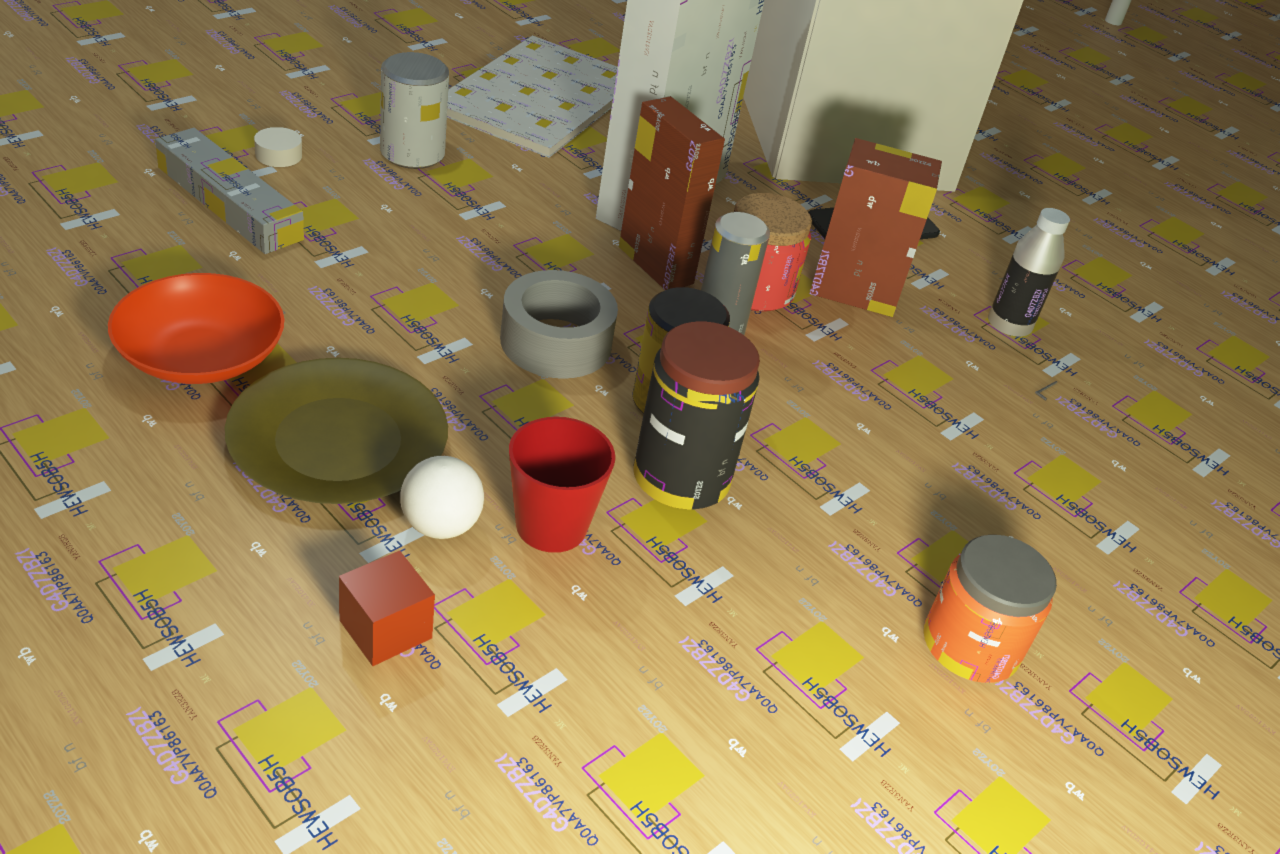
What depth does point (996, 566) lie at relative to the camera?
97.0 centimetres

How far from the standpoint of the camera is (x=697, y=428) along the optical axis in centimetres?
103.3

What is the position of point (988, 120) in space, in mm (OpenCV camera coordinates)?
(484, -426, 1766)

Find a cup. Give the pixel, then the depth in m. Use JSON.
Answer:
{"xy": [558, 465], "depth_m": 1.062}

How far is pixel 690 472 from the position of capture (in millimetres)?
1066

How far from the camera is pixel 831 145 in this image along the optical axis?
1.53 meters

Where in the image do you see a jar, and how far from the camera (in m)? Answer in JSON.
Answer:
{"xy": [990, 608], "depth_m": 0.952}

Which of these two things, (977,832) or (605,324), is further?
(605,324)

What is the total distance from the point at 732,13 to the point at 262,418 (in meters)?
0.65

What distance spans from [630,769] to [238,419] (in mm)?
455

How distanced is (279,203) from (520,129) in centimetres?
34.8

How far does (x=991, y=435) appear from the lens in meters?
1.24

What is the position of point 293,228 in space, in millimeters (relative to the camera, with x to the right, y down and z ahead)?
(-353, -202, 1296)

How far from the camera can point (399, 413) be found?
113.0 centimetres

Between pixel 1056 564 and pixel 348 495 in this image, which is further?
pixel 1056 564

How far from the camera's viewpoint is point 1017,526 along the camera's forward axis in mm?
1149

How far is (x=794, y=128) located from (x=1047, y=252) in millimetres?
356

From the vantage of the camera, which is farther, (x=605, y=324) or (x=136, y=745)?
(x=605, y=324)

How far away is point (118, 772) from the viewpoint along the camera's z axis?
83.9 centimetres
